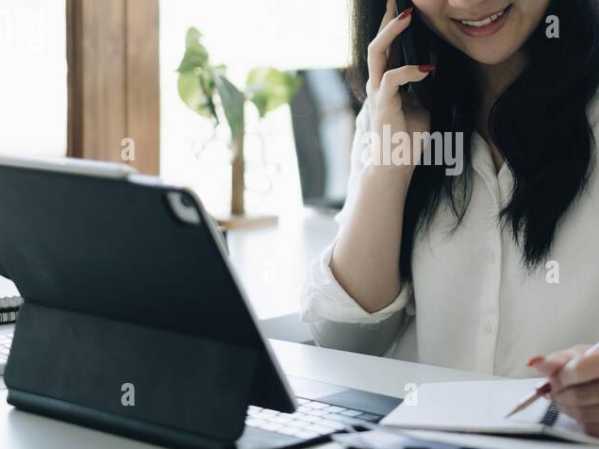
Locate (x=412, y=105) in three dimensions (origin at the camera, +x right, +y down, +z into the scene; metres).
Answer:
(0.14, -0.14, 1.52)

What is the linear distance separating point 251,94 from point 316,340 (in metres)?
0.80

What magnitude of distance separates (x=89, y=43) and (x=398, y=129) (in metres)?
0.74

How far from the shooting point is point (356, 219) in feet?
4.76

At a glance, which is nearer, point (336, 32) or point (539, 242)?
point (539, 242)

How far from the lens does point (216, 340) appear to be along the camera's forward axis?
0.96 m

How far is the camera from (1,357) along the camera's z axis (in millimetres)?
1277

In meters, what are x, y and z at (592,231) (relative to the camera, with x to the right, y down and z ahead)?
(0.33, 0.01, 1.39)

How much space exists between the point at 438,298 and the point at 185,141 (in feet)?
3.04

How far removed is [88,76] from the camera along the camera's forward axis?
2.06 meters

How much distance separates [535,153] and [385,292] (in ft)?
0.78

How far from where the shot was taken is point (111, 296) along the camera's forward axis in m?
1.02

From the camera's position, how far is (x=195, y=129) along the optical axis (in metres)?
2.28

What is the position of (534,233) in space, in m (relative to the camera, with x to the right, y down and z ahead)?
(0.26, 0.01, 1.39)

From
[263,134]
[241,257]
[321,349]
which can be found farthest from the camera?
[263,134]

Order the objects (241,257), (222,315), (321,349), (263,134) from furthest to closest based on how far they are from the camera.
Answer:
1. (263,134)
2. (241,257)
3. (321,349)
4. (222,315)

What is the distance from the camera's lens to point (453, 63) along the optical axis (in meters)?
1.55

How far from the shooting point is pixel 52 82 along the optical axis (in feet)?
6.77

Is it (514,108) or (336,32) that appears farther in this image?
(336,32)

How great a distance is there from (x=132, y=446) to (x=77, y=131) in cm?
116

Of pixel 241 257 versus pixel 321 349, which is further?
pixel 241 257

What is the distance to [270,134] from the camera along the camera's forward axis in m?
2.36

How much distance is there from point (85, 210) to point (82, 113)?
1.14 meters
